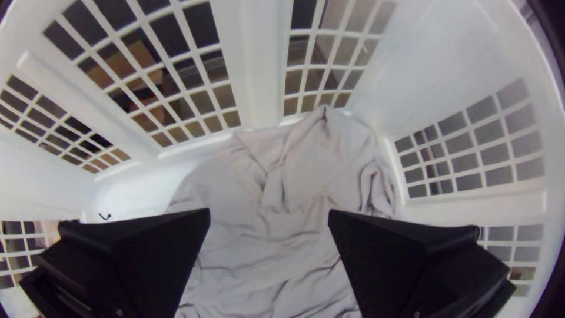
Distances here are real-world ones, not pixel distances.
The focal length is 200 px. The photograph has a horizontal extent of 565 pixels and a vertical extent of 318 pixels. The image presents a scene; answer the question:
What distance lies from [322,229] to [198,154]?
17.4cm

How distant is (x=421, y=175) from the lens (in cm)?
19.1

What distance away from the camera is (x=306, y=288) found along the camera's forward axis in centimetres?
20.7

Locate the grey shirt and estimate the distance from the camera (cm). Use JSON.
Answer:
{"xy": [253, 252], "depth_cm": 21.8}

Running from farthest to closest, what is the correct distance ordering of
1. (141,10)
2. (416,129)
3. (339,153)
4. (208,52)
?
(339,153), (416,129), (208,52), (141,10)

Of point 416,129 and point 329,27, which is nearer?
point 329,27

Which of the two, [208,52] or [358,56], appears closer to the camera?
[208,52]

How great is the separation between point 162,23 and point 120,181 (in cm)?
22.8

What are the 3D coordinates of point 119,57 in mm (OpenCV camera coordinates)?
(-98, -70, 94)

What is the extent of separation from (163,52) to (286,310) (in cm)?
28.4

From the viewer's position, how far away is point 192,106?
172mm

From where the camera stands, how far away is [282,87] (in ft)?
0.596

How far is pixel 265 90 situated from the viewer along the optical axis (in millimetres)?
181

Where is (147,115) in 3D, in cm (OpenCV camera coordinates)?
(-11.1, -4.3, 16.0)

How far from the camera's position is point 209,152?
0.241 m

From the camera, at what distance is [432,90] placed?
5.49 inches

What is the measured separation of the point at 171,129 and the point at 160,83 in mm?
71

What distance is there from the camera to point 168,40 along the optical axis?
99 millimetres
